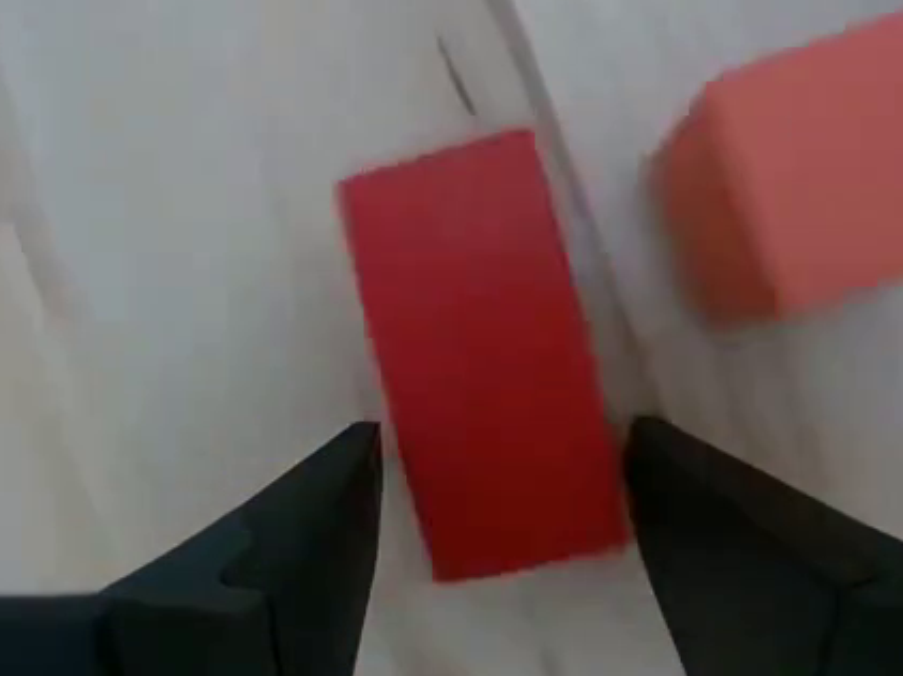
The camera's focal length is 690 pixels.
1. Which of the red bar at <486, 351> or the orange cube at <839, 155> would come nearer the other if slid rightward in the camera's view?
The red bar
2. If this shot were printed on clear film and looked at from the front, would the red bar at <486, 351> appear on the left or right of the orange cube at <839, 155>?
Left
